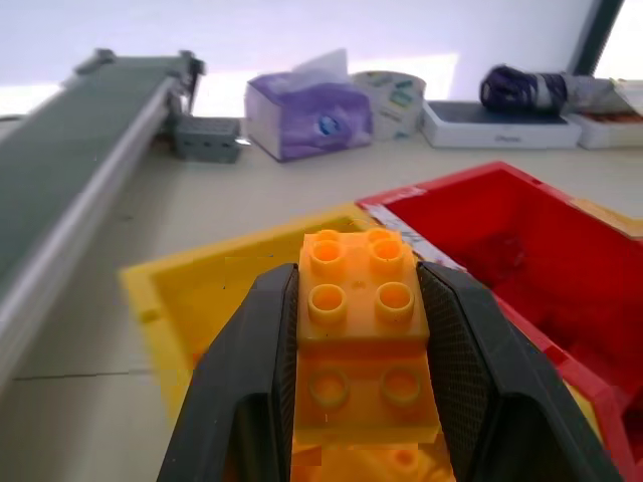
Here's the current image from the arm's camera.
Query: What distance separates the spot at (287,299) from the camera?
A. 8.0cm
B. 4.3cm
Result: A. 8.0cm
Query: How far is the spot at (540,231) beyond the spot at (357,379) as seen from the camera?
A. 15.9cm
B. 72.9cm
C. 34.1cm
Result: A. 15.9cm
Query: Could you estimate how far the spot at (497,107) is from the camera?
A. 50.6cm
B. 93.6cm
Result: A. 50.6cm
Query: What is the Euclidean distance between the spot at (179,293) and the spot at (357,379)?
A. 6.6cm
B. 3.6cm
C. 12.1cm
Result: C. 12.1cm
Query: Along the viewing direction, how far away is the spot at (179,293)?
A. 37.1cm
B. 18.4cm
C. 9.1cm
D. 74.9cm
Result: B. 18.4cm
Query: Length of the straight line joining the spot at (287,299) and the spot at (540,231)?
A. 22.2cm
B. 35.0cm
Result: A. 22.2cm
Query: What's the camera's distance to the spot at (77,156)?
A. 3.6cm
B. 27.3cm
C. 13.9cm
D. 7.0cm
Result: B. 27.3cm
Query: Looking at this photo, what's the depth of the spot at (48,247)?
A. 29.6cm
B. 8.3cm
C. 12.7cm
D. 19.4cm
Result: D. 19.4cm
